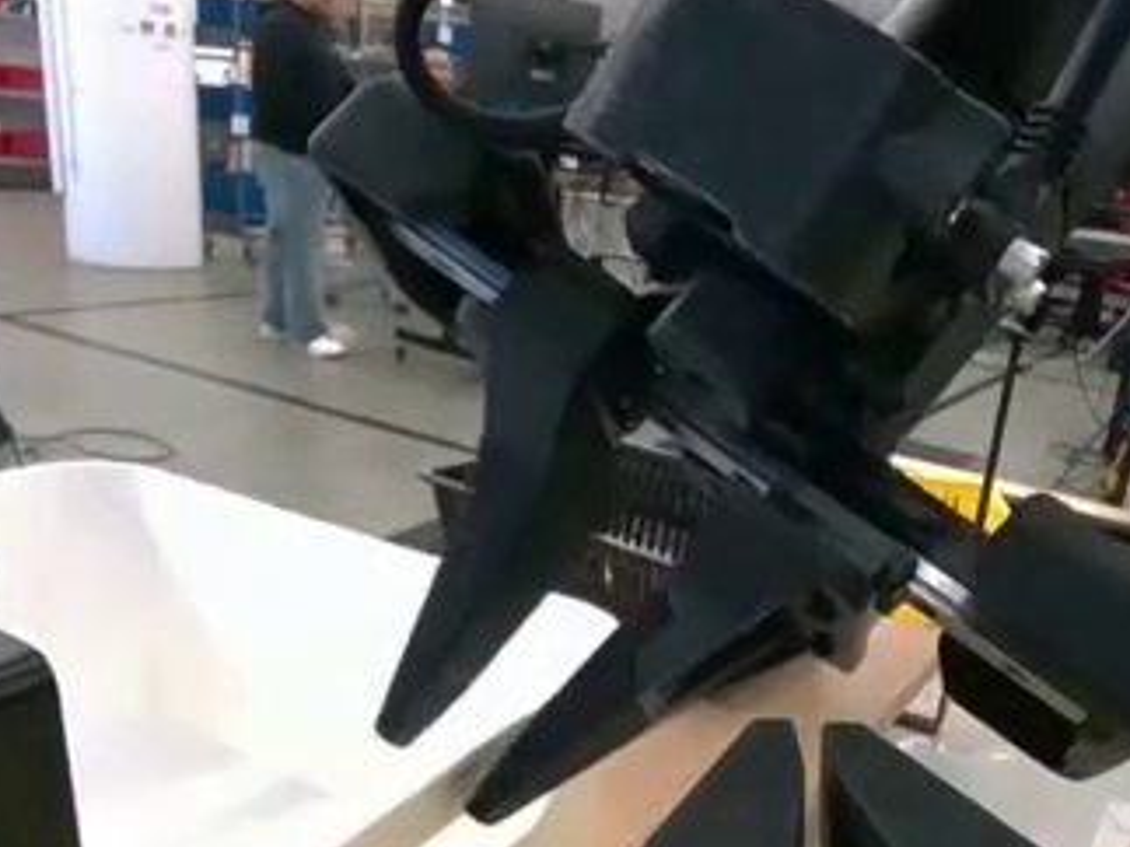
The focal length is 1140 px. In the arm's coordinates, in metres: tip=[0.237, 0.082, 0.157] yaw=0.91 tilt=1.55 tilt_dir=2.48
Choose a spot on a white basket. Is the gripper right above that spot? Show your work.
White basket: at (246, 610)
Going straight down, the gripper lands: below the image
Offset right in the image ≈ -0.153 m
Offset up in the image ≈ 0.242 m
Image right, in the arm's axes = (cos(yaw), sin(yaw)) = (cos(0.91), sin(0.91)) = (0.614, 0.790)
Image up, in the arm's axes = (-sin(yaw), cos(yaw)) = (-0.790, 0.614)
Move = offset right × image right + offset up × image up = -0.153 × (0.614, 0.790) + 0.242 × (-0.790, 0.614) = (-0.285, 0.028) m
New position = tip + move = (0.237, 0.082) + (-0.285, 0.028) = (-0.048, 0.110) m
Distance to move = √((-0.285)² + 0.028²) = 0.286 m
Lined up (within 0.02 m)? 0.286 ≥ 0.02, so no
